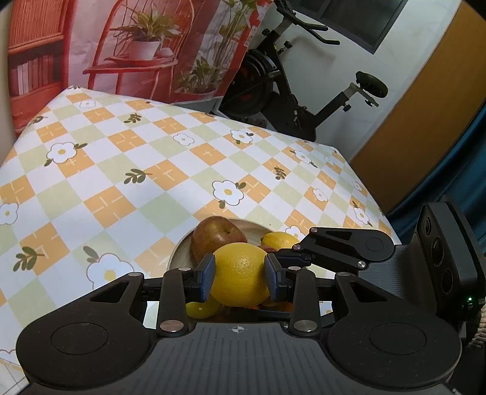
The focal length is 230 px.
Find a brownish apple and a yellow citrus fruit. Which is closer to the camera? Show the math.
Brownish apple: at (215, 232), depth ≈ 23.5 cm
Yellow citrus fruit: at (238, 284), depth ≈ 14.8 cm
Comparison: 14.8 < 23.5
Closer to the camera: yellow citrus fruit
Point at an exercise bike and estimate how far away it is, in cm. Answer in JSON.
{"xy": [250, 95], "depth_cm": 135.1}
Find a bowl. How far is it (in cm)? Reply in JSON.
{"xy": [254, 231], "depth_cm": 31.7}
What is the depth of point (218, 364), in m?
0.046
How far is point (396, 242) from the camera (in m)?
0.507
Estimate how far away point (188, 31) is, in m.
0.743
